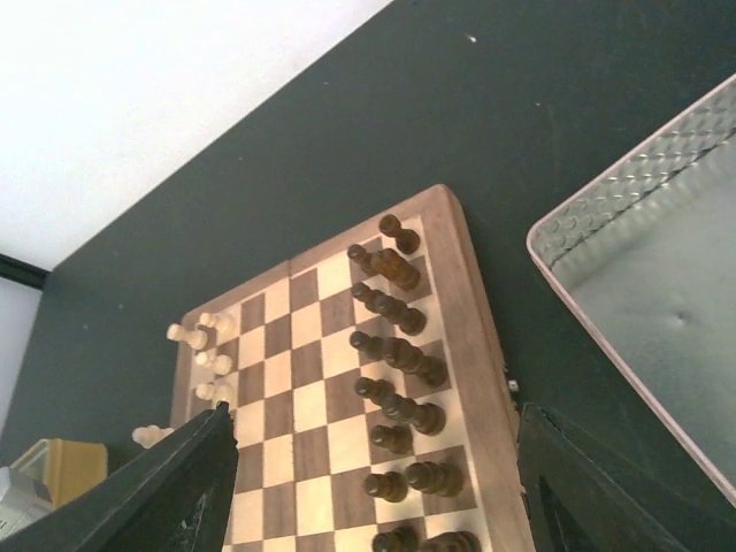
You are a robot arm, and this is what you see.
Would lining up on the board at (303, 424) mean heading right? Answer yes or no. No.
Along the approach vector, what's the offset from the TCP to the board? Roughly 15.6 centimetres.
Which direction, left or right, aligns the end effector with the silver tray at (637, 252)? Right.
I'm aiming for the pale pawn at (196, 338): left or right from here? Left.
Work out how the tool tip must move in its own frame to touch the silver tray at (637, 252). Right: 14.5 centimetres, down: 2.3 centimetres, forward: 15.7 centimetres.
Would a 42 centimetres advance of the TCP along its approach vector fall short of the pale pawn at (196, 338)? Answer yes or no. No.
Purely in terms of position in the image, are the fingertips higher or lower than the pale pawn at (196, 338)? Lower.
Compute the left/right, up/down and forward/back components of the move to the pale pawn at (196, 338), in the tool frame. Left: 15.5 centimetres, down: 14.9 centimetres, forward: 25.7 centimetres.
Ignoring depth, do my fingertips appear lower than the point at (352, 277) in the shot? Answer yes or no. Yes.
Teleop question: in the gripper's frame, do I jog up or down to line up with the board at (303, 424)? Down.
